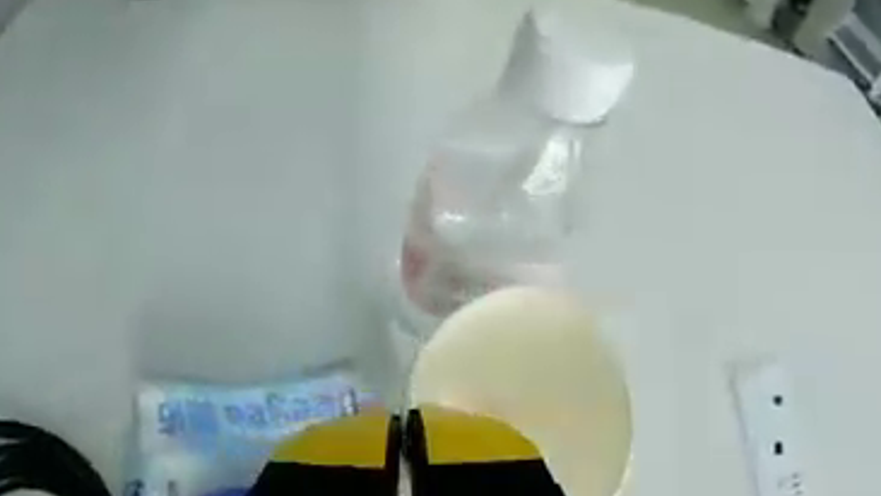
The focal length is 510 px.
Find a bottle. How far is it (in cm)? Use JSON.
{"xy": [492, 213], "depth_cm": 14.6}
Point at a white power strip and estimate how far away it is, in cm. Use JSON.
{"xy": [764, 393], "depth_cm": 24.3}
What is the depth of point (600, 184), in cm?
33.9
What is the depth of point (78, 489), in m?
0.157
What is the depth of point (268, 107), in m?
0.337
